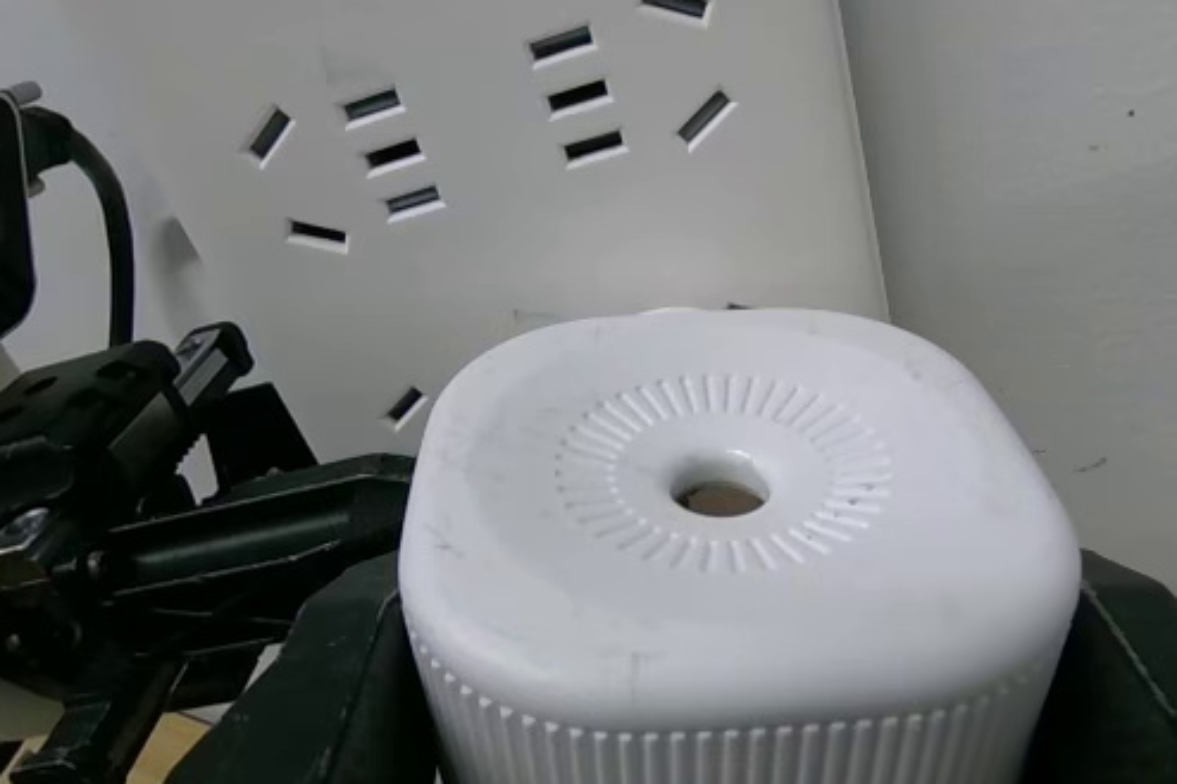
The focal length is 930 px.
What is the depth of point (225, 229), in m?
0.139
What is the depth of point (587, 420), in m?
0.090
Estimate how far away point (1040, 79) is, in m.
0.128
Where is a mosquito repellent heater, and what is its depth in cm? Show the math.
Location: (723, 608)
Edges: (418, 673), (1054, 673)
Size in pixels = 1054 - 418 = 636 px
Actual size ≈ 4.9 cm
Depth = focal length * actual size / size in pixels = 930 * 4.9 / 636 = 7.2 cm
